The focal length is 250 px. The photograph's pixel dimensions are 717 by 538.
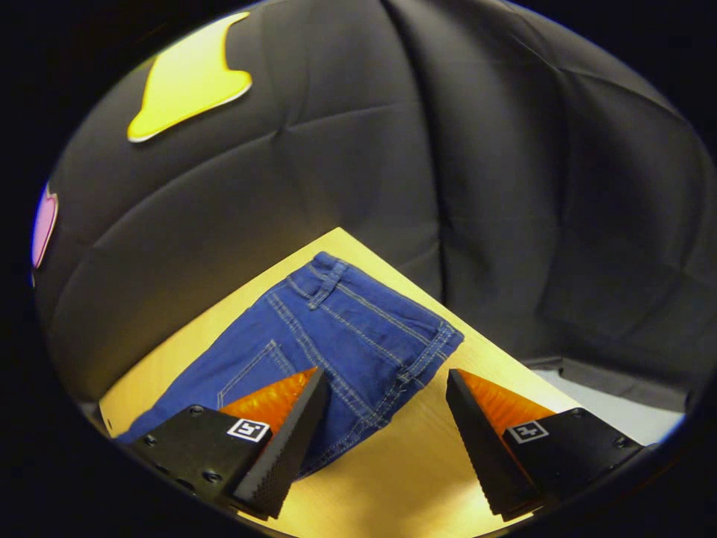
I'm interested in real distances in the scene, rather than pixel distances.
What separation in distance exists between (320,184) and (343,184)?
0.04 meters

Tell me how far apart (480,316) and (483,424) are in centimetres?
58.5

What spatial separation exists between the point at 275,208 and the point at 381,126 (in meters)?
0.23

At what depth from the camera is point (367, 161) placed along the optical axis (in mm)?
365

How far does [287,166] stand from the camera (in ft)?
1.00

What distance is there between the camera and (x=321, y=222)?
0.40 meters

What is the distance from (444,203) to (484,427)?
49.3 cm

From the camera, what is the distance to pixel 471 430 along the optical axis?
0.08 m

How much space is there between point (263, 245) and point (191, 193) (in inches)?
6.08

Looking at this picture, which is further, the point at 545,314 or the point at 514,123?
the point at 545,314

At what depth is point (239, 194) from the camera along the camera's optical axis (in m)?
0.29

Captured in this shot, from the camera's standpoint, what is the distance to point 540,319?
45.7 cm

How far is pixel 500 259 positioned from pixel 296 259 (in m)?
0.41

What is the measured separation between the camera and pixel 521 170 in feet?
1.03

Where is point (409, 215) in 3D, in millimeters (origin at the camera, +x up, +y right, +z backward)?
(128, 106, -483)

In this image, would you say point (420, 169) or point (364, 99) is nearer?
point (364, 99)

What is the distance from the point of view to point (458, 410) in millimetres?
100

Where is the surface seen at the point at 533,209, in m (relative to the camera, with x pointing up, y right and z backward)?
(0.130, 0.322, -0.344)

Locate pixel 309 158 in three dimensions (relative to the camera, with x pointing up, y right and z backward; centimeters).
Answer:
(18.7, -7.7, -31.6)

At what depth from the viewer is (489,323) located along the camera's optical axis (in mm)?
573

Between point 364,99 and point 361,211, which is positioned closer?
point 364,99
